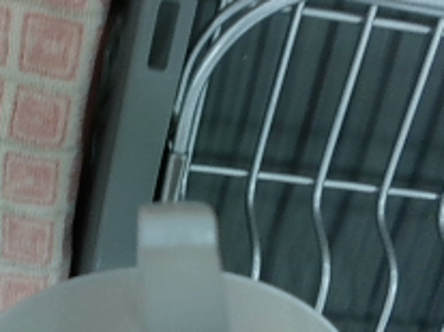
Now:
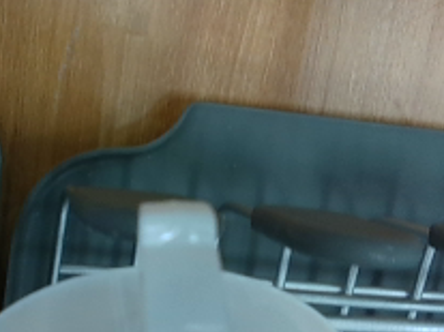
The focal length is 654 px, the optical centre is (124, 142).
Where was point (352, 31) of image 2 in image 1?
out of view
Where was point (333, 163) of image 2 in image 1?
out of view
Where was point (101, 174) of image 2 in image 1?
out of view
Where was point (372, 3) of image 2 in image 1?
out of view
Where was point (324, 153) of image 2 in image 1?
out of view
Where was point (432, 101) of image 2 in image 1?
out of view
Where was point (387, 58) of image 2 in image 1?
out of view
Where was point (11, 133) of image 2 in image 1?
out of view
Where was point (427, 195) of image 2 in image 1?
out of view
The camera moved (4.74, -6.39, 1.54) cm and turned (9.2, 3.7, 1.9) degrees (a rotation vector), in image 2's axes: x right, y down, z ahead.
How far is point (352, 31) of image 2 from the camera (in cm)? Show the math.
Match in image 1: out of view, so can't triangulate
Depth ~ 30.5 cm
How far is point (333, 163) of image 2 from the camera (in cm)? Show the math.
Match in image 1: out of view, so can't triangulate
Depth ~ 29.3 cm
